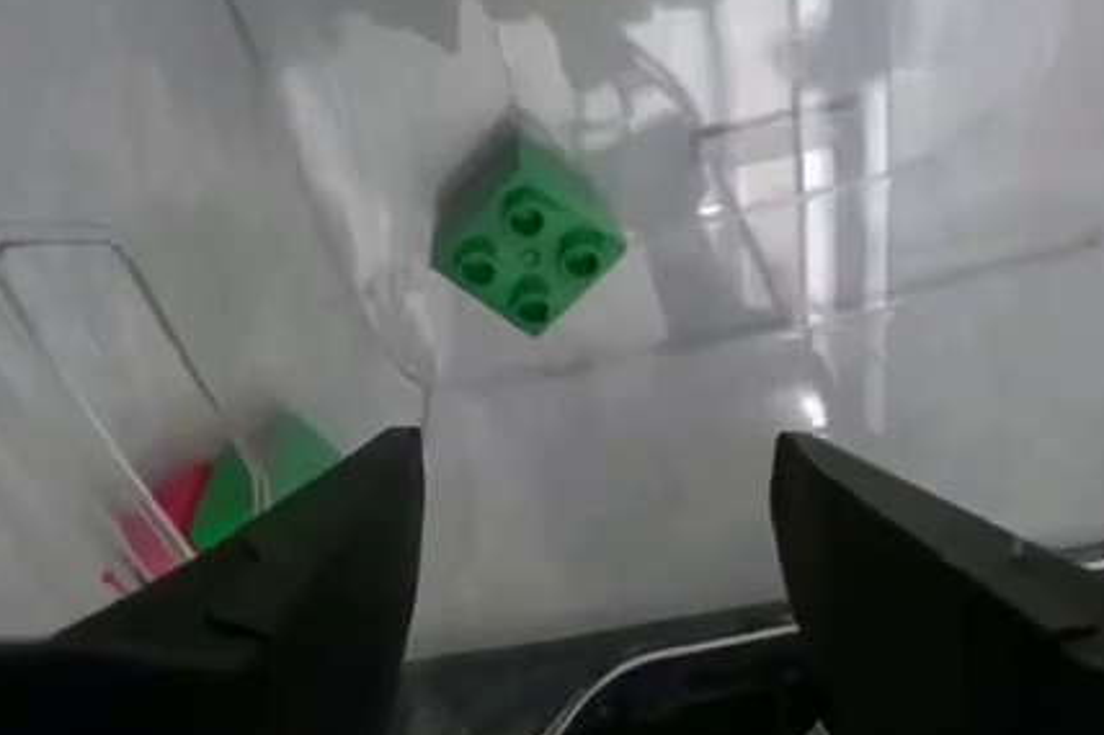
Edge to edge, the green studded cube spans four centimetres.
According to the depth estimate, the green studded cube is nineteen centimetres from the camera.
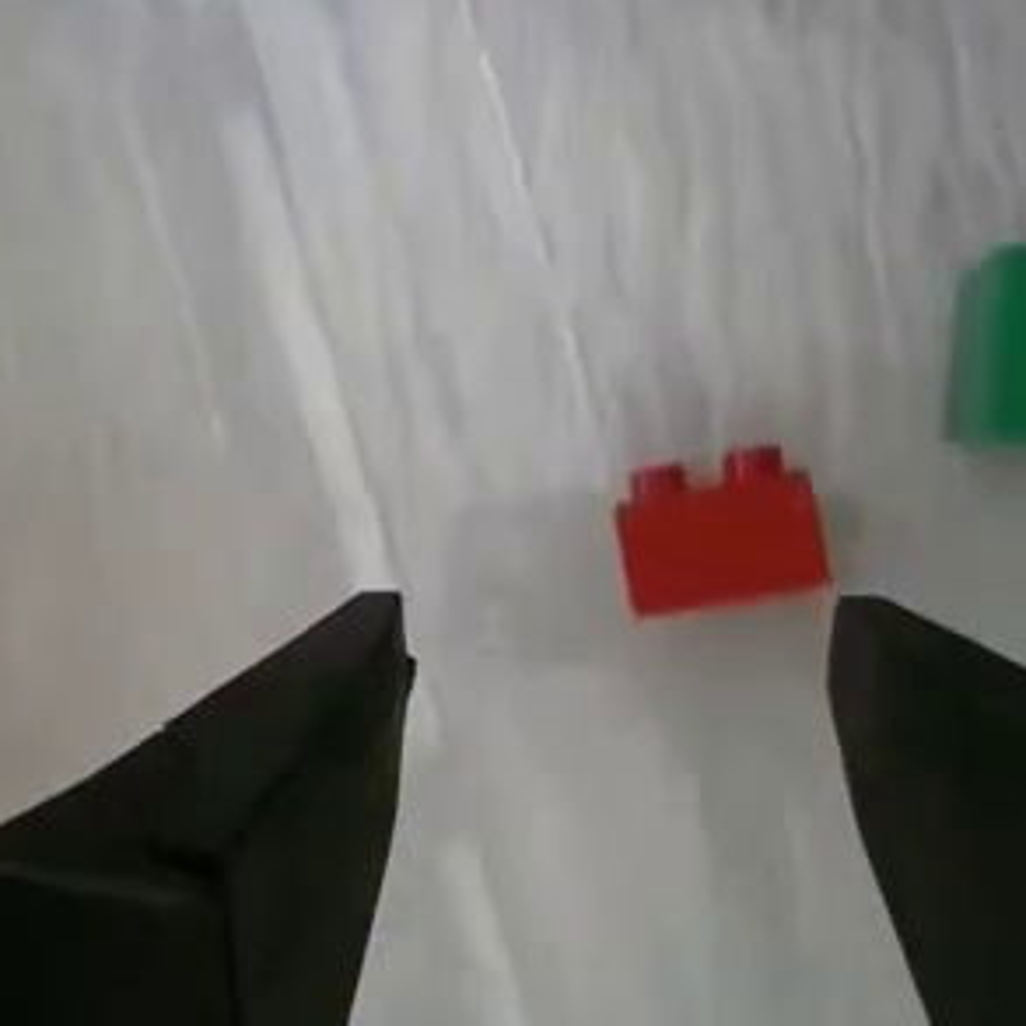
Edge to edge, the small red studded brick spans two centimetres.
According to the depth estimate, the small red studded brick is nineteen centimetres from the camera.
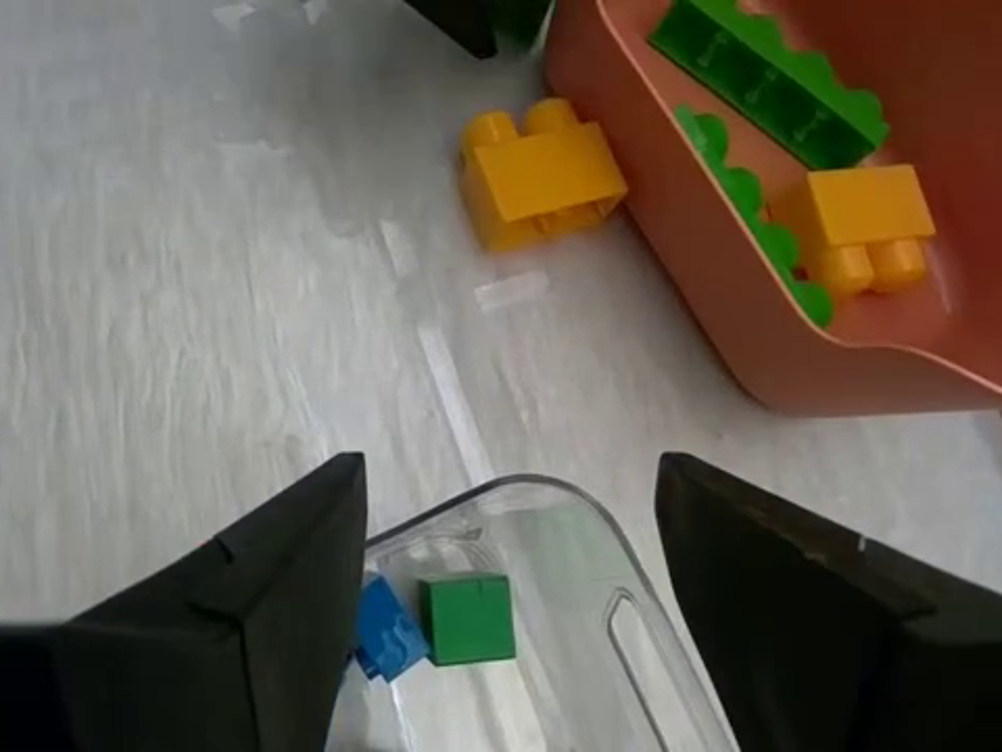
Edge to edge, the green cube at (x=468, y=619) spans three centimetres.
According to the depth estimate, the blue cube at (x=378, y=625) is twenty-five centimetres from the camera.
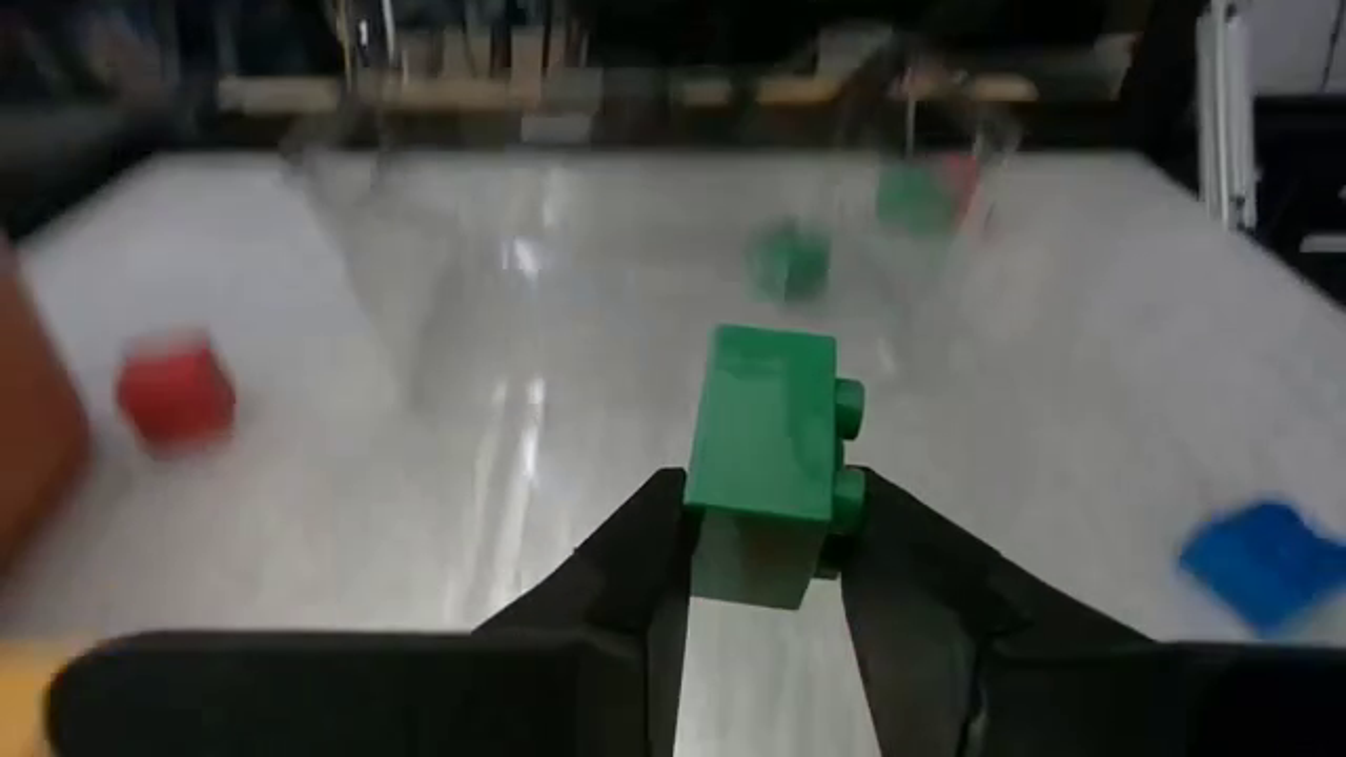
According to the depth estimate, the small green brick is nine centimetres from the camera.
